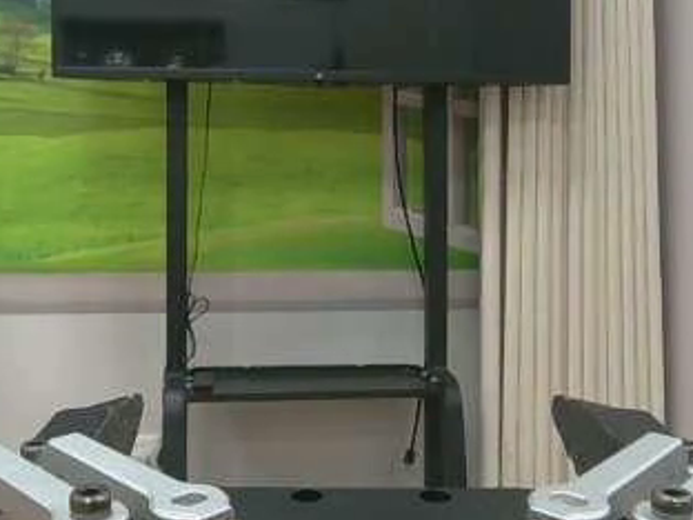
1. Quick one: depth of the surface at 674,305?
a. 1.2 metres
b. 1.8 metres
b.
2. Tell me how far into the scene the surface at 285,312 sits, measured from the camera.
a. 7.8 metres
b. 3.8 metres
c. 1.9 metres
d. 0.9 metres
c.
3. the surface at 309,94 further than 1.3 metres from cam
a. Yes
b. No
a.
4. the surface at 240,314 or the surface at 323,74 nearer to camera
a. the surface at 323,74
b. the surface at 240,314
a.
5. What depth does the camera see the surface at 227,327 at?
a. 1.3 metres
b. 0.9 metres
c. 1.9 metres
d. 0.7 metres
c.
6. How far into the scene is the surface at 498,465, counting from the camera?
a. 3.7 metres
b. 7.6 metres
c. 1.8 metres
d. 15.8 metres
c.
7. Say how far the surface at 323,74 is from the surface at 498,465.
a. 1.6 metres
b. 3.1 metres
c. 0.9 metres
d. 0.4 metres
c.
